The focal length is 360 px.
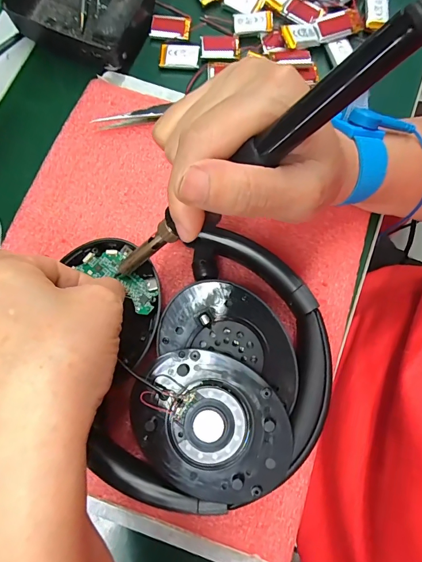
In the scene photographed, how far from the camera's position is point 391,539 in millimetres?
196

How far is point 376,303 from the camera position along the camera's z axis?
348 mm

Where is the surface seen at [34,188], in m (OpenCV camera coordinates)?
(-0.124, -0.065, 0.254)

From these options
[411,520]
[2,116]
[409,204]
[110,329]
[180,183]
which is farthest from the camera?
[2,116]

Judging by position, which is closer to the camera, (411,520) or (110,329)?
(110,329)

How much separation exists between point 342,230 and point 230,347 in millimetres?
116

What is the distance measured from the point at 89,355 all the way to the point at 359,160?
0.163 m

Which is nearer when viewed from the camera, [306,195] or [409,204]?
[306,195]

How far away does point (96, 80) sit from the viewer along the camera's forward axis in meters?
0.269

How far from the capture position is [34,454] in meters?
0.116

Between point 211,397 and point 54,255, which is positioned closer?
point 211,397

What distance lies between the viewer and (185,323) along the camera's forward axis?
0.211 m

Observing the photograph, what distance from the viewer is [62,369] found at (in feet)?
0.423

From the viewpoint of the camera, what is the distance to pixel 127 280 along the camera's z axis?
0.740ft

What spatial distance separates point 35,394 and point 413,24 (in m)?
0.162

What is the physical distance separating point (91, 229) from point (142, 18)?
182 millimetres

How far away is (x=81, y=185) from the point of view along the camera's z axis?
0.833 feet

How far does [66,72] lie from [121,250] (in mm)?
160

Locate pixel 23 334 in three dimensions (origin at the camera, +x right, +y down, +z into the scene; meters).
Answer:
(-0.067, 0.019, 0.133)

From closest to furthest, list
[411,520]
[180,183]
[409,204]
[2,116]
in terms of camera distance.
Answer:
[180,183] < [411,520] < [409,204] < [2,116]

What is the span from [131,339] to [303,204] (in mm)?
133

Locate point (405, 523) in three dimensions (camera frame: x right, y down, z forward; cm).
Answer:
(9.9, 12.3, 19.0)

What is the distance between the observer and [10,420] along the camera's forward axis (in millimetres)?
119
